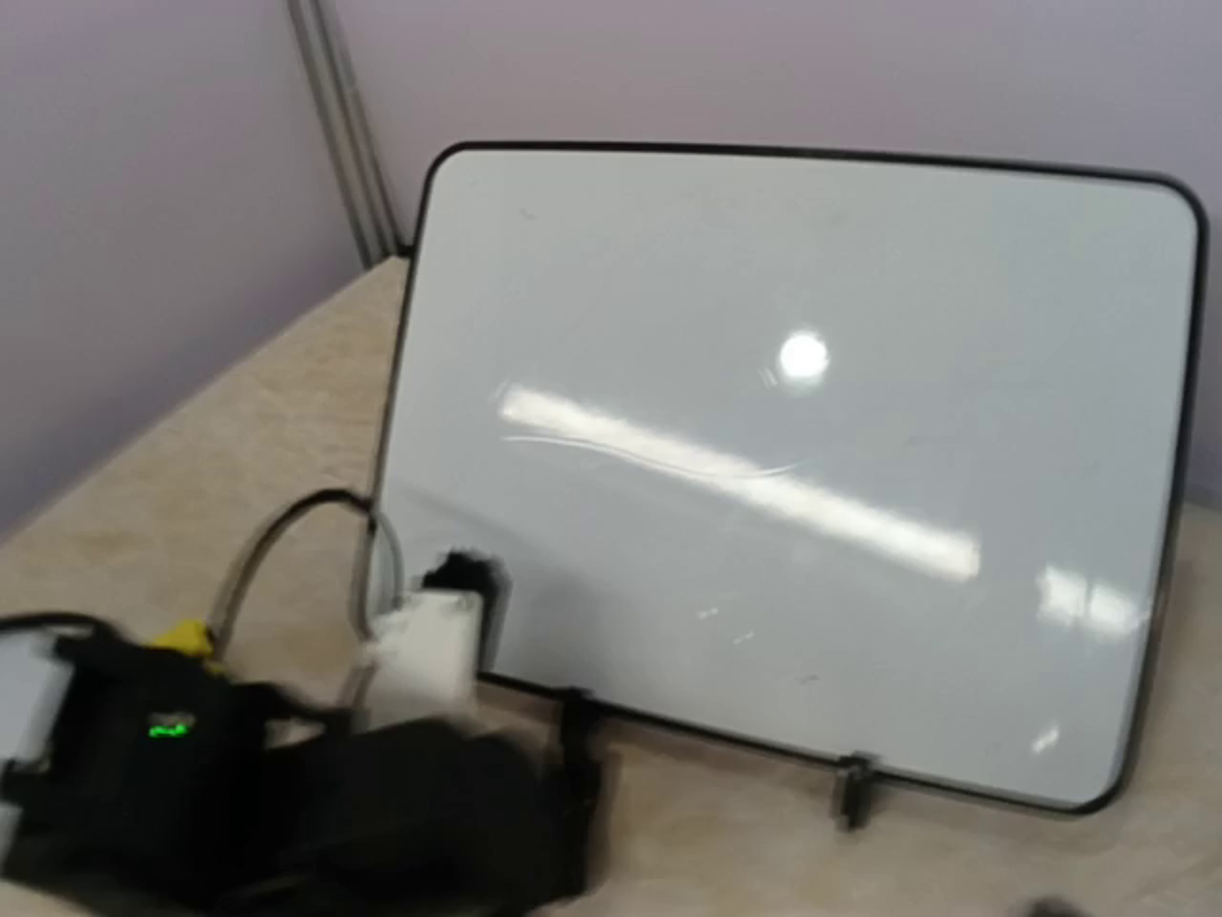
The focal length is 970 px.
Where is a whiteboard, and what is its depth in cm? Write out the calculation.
Location: (804, 434)
Opposite edges: (737, 736), (828, 154)
Size in pixels = √((828 − 737)² + (736 − 154)²) = 589 px
Physical size ≈ 29.3 cm
Depth = focal length × physical size ÷ size in pixels = 970 × 29.3 ÷ 589 = 48.3 cm
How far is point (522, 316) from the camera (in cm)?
52.9
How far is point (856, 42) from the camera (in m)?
0.566
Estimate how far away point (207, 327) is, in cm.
86.2
